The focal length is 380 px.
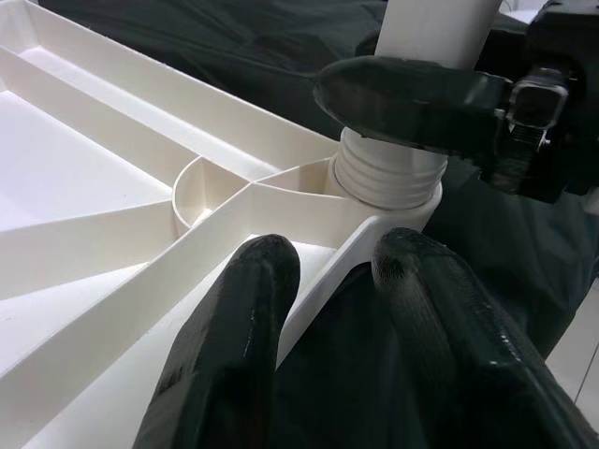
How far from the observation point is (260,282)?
2.87 inches

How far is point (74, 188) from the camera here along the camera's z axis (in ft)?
0.639

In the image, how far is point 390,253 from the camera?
0.087 m

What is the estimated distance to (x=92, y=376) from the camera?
133 millimetres

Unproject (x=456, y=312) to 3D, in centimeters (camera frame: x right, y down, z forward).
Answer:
(2.5, 1.5, 6.3)

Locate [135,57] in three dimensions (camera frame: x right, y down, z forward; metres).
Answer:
(-0.105, -0.105, 0.240)

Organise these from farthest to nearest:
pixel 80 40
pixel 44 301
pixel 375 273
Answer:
pixel 80 40 > pixel 44 301 > pixel 375 273

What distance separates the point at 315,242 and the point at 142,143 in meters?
0.108

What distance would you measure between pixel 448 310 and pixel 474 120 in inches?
2.49

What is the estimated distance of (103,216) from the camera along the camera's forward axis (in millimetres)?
144

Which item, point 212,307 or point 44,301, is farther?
point 44,301

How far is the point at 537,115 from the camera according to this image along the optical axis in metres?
0.099

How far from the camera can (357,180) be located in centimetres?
15.9

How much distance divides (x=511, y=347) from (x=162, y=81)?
0.240 metres

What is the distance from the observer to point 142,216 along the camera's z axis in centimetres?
15.5

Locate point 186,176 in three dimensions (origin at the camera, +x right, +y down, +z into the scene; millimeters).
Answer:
(-52, -21, 173)

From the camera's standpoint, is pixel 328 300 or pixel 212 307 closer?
pixel 212 307

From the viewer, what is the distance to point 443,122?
107 mm

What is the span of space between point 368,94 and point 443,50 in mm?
29

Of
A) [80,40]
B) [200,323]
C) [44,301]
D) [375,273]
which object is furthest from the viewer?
[80,40]

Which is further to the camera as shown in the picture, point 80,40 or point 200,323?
point 80,40

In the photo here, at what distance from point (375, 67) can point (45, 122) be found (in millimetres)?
215
